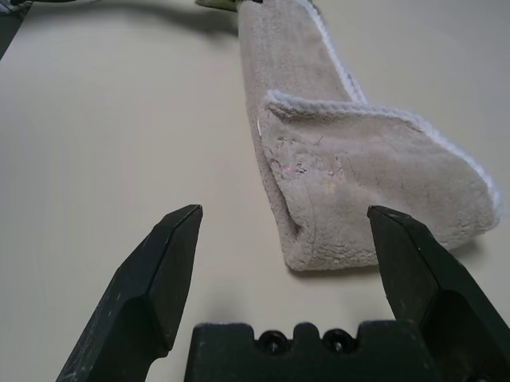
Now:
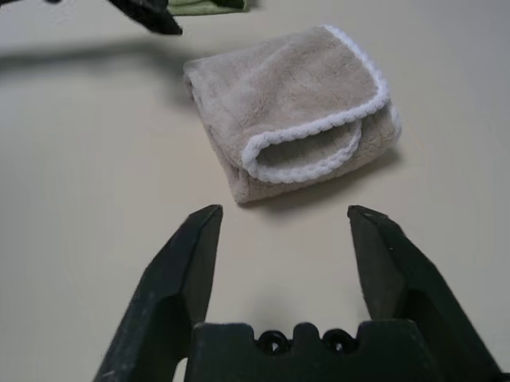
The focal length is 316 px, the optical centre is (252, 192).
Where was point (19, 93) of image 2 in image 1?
[55, 59]
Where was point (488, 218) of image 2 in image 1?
out of view
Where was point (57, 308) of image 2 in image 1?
[32, 332]
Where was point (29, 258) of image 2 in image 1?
[16, 257]
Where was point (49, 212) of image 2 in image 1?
[53, 206]
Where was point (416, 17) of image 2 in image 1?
[485, 77]
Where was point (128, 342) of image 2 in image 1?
on the gripper
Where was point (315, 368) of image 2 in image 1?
on the gripper
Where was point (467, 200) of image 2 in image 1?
out of view
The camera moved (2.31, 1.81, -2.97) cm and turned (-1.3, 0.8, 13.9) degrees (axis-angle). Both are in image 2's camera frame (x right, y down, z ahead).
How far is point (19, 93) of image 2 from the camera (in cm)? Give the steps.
In image 1: (55, 59)
Lens distortion: small
Corrected for the turn = (55, 59) rotated by (1.3, -0.8, -13.9) degrees = (20, 102)
Shift in y = 102 - 93 = 9 px, too small to triangulate
Depth by eye ~ 30.0 cm
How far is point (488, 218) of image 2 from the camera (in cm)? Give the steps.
In image 1: out of view, so can't triangulate
Depth by eye ~ 21.2 cm
